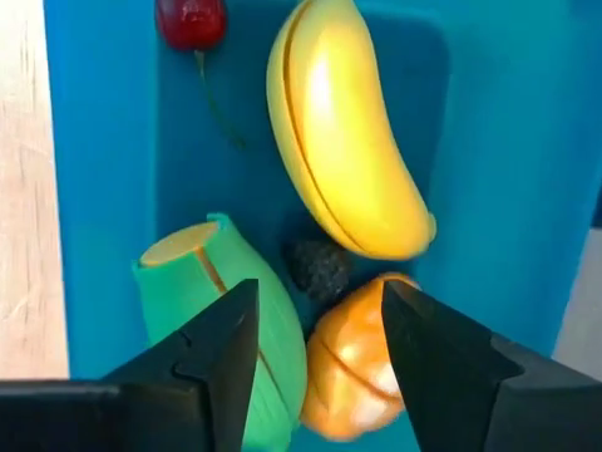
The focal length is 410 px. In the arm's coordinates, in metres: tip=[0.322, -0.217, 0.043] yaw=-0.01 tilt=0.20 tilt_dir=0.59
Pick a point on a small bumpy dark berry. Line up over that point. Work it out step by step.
Small bumpy dark berry: at (317, 259)
Going straight down, the gripper lands at: (297, 249)
Offset right in the image ~ 0.008 m
Offset up in the image ~ -0.003 m
Image right, in the arm's axes = (cos(yaw), sin(yaw)) = (cos(-0.01), sin(-0.01)) = (1.000, -0.010)
Image up, in the arm's axes = (-sin(yaw), cos(yaw)) = (0.010, 1.000)
Move = offset right * image right + offset up * image up = 0.008 * (1.000, -0.010) + (-0.003) * (0.010, 1.000) = (0.008, -0.003) m
Target = tip + move = (0.322, -0.217) + (0.008, -0.003) = (0.330, -0.220) m
Distance to move = sqrt(0.008**2 + (-0.003)**2) = 0.009 m
Lined up to begin with (within 0.02 m)? 0.009 < 0.02, so yes
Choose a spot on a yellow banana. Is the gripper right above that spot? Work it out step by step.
Yellow banana: at (343, 161)
Going straight down, the gripper lands at: (297, 249)
Offset right in the image ~ 0.010 m
Offset up in the image ~ 0.036 m
Image right, in the arm's axes = (cos(yaw), sin(yaw)) = (cos(-0.01), sin(-0.01)) = (1.000, -0.010)
Image up, in the arm's axes = (-sin(yaw), cos(yaw)) = (0.010, 1.000)
Move = offset right * image right + offset up * image up = 0.010 * (1.000, -0.010) + 0.036 * (0.010, 1.000) = (0.010, 0.036) m
Target = tip + move = (0.322, -0.217) + (0.010, 0.036) = (0.332, -0.181) m
Distance to move = sqrt(0.010**2 + 0.036**2) = 0.037 m
Lined up (within 0.02 m)? 0.037 >= 0.02, so no
